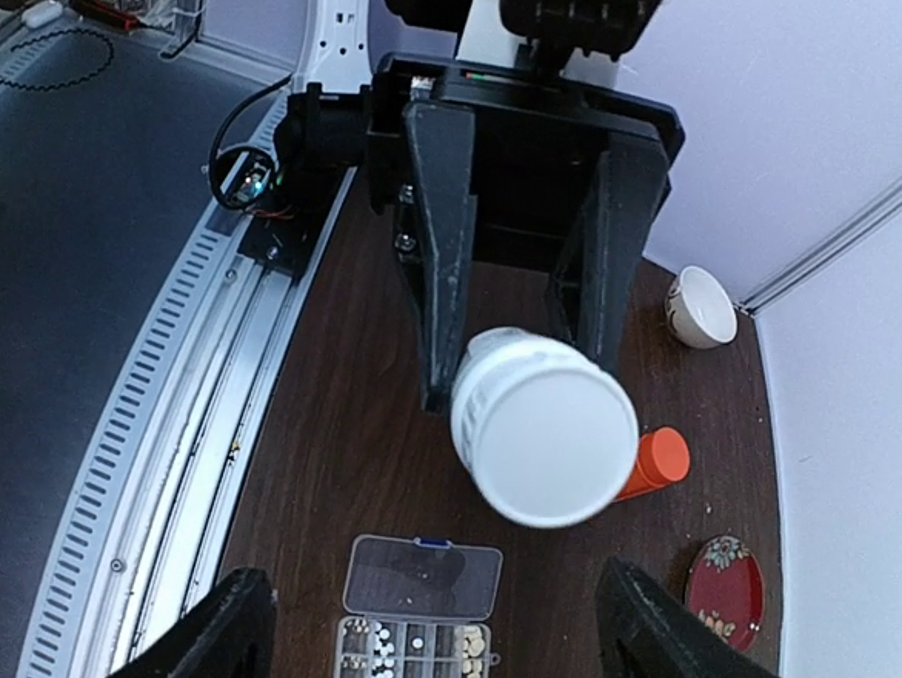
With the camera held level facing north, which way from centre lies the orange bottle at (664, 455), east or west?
east

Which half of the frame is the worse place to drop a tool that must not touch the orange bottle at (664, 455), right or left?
right

